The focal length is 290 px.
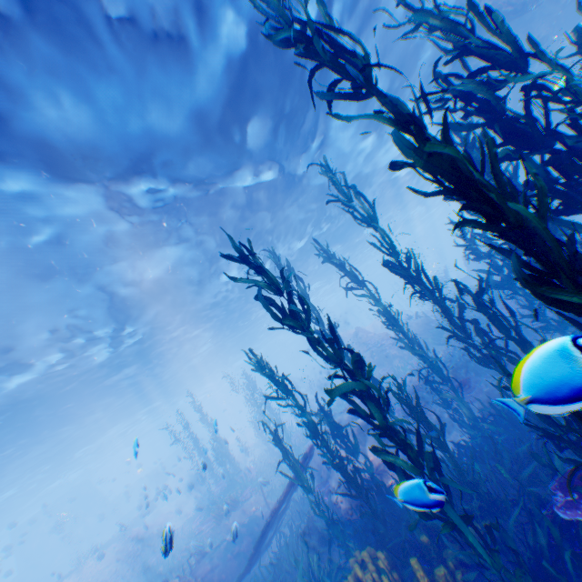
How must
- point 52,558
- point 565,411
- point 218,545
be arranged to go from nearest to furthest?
point 565,411, point 218,545, point 52,558

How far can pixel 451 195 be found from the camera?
8.75ft

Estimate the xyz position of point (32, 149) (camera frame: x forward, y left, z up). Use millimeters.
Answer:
(7047, 6265, 3424)

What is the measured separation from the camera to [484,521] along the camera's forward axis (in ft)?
16.8

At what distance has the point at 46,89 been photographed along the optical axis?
20.7 ft

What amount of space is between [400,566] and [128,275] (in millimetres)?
13621

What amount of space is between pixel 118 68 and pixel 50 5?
1.48m

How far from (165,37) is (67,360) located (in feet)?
53.4

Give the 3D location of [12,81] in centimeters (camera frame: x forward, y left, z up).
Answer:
(589, 564, 424)

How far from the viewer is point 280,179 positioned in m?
14.6

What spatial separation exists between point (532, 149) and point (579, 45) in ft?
6.00

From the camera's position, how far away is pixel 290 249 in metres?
23.4

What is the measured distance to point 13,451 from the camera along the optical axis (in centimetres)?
2161

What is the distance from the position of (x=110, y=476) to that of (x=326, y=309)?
70.4 m

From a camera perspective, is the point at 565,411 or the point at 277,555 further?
the point at 277,555

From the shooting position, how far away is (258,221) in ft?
54.5

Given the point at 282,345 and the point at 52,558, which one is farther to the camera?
the point at 282,345

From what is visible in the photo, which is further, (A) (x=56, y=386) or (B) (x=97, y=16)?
(A) (x=56, y=386)

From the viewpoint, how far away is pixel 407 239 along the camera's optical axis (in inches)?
2448

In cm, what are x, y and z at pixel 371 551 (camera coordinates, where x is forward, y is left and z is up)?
(589, -163, -527)

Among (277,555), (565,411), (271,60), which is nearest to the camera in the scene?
(565,411)

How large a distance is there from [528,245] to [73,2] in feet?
28.2

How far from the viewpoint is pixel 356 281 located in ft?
31.9
